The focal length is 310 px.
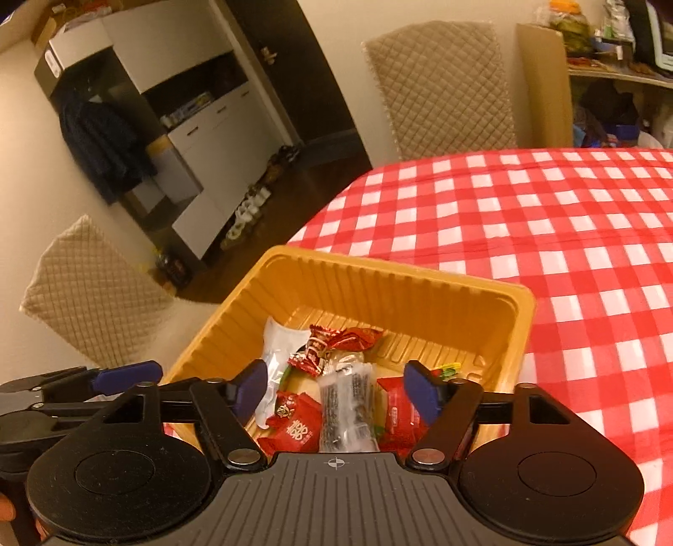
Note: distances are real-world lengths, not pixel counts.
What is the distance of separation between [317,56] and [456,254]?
9.058 ft

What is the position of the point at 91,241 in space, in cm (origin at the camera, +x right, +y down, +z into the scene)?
(-87.0, -17.3, 85.3)

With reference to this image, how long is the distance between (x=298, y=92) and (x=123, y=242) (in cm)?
205.3

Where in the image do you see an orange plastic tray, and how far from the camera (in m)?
(379, 286), 0.266 m

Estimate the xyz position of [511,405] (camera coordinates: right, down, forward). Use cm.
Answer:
(5.1, 3.4, 7.8)

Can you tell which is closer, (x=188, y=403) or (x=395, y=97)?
(x=188, y=403)

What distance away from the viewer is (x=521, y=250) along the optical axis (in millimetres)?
284

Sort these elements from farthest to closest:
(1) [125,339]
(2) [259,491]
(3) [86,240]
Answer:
(1) [125,339], (3) [86,240], (2) [259,491]

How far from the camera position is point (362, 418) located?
20.4 centimetres

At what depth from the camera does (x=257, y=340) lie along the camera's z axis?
323 mm

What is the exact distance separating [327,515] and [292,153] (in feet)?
9.801

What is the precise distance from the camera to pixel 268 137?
2.622 meters

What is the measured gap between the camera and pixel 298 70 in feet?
7.691

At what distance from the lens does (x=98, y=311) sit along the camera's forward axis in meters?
0.879

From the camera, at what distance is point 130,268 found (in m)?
0.983

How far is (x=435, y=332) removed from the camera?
0.254 meters

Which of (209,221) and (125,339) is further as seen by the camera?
(209,221)

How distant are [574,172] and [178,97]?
2.554 metres
